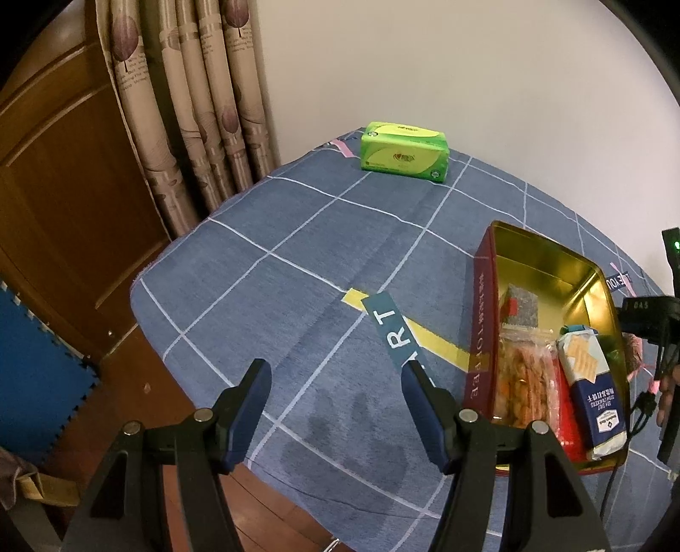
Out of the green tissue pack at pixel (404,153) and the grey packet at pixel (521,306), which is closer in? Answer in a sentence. For the green tissue pack at pixel (404,153) versus the grey packet at pixel (521,306), closer to the camera is the grey packet.
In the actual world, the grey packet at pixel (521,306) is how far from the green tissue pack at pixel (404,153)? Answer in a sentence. The grey packet at pixel (521,306) and the green tissue pack at pixel (404,153) sit about 26.8 cm from each other.
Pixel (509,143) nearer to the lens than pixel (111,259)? Yes.
